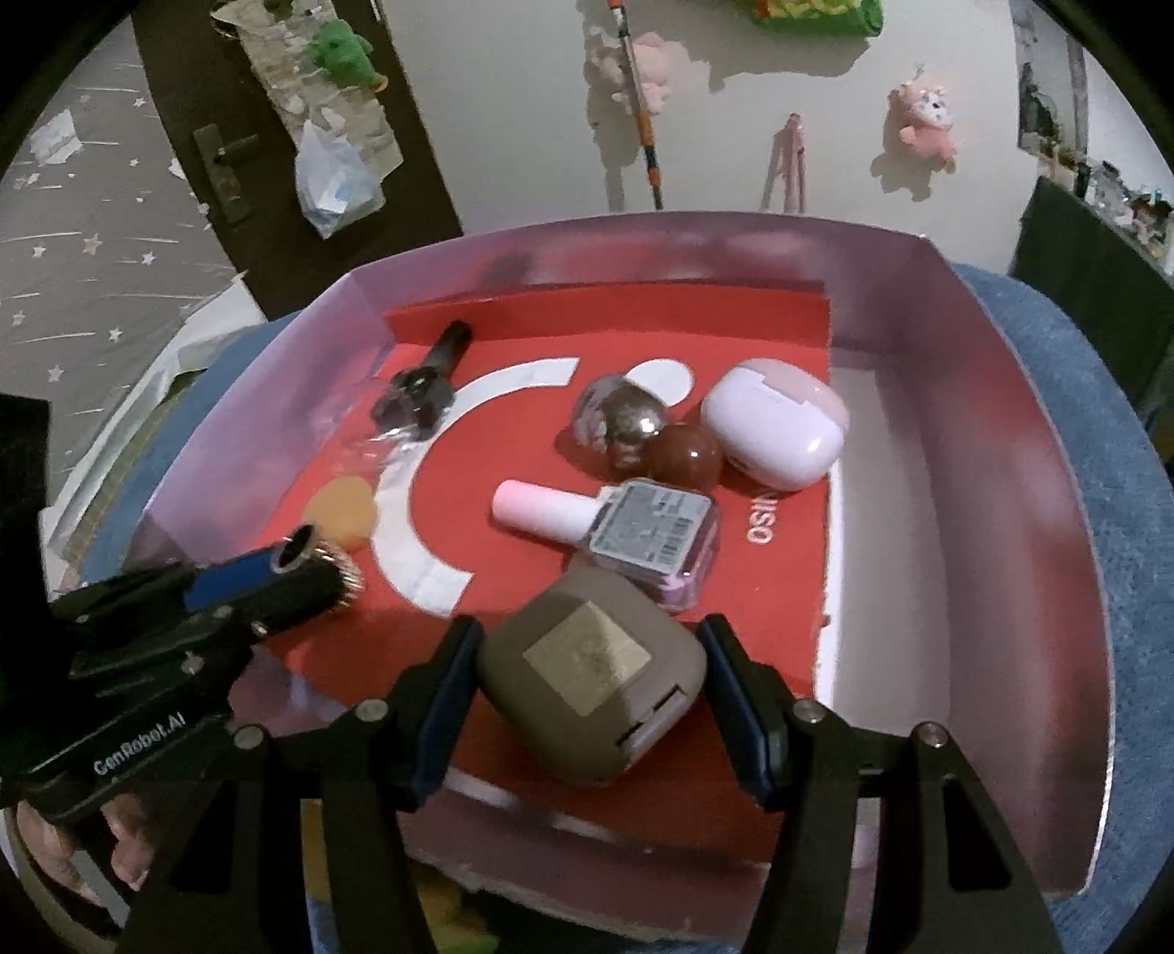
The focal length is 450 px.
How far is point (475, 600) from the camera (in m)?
0.15
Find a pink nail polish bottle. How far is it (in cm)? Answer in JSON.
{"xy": [646, 531], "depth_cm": 12.9}
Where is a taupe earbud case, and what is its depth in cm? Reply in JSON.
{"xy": [591, 678], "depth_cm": 9.8}
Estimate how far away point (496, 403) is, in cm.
21.3
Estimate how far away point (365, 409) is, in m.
0.24
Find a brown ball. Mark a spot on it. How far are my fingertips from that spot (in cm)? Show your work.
Where the fingertips would meet: at (591, 633), depth: about 12.9 cm
Brown ball: at (685, 453), depth: about 14.2 cm
Forward = object depth - fingertip depth = 14.2 - 12.9 = 1.3 cm
Right of the fingertips: about 3.0 cm
Down from the fingertips: about -5.5 cm
Total distance = sqrt(forward^2 + right^2 + down^2) = sqrt(1.3^2 + 3.0^2 + (-5.5)^2) = 6.4 cm
